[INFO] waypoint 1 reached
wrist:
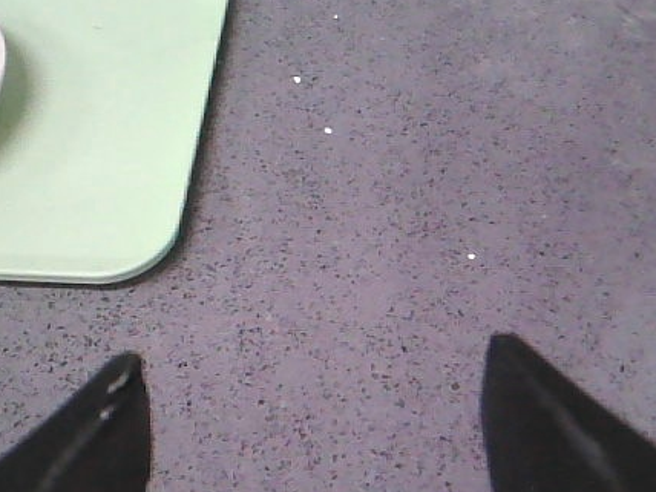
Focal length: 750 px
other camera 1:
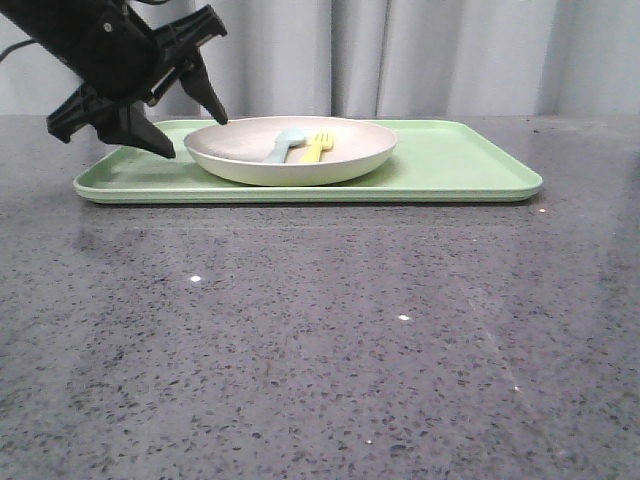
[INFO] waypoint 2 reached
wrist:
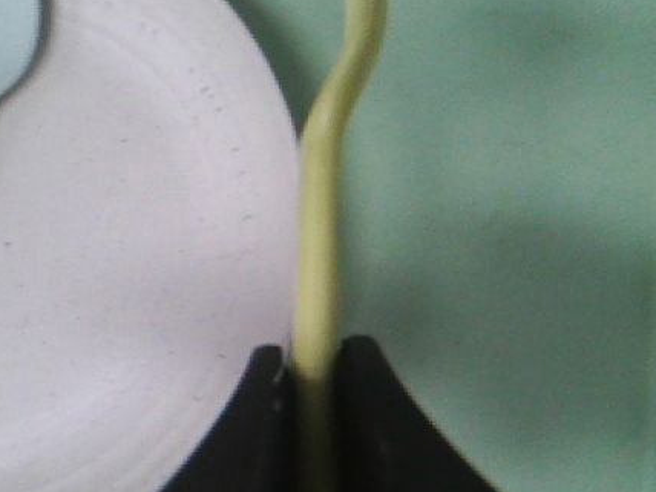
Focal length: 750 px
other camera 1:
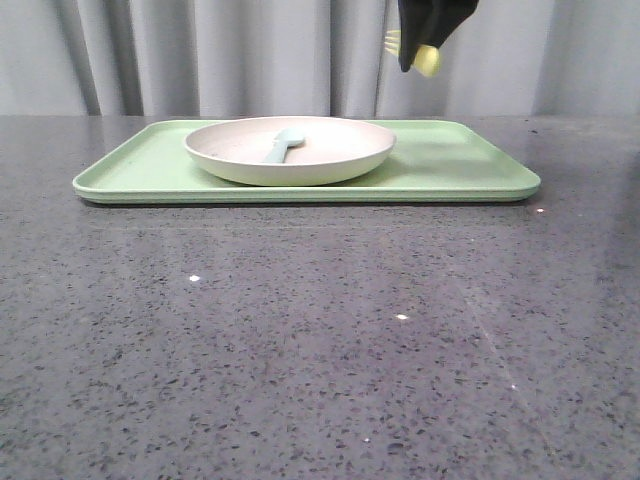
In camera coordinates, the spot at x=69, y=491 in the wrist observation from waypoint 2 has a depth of 213 millimetres.
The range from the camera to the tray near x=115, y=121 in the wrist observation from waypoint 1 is 419 millimetres.
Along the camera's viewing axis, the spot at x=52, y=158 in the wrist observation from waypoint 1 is 401 millimetres out.
